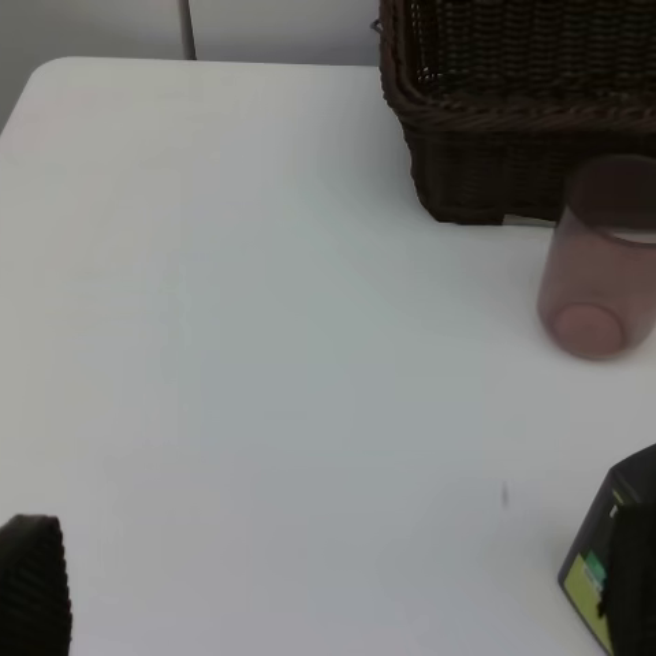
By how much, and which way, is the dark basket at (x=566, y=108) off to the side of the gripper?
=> 13.4 centimeters to the right
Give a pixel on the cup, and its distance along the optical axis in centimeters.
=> (x=615, y=260), 39.4 centimeters
